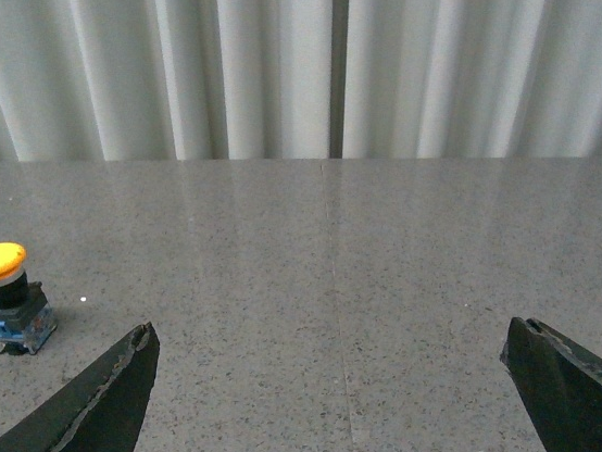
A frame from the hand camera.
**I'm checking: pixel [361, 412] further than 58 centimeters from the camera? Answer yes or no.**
no

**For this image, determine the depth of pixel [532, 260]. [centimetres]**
42.8

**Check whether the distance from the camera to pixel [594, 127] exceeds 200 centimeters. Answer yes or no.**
no

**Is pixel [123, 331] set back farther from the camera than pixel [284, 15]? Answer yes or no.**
no

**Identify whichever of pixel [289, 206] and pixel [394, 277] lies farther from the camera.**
pixel [289, 206]

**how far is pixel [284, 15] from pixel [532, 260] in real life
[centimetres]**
44.5

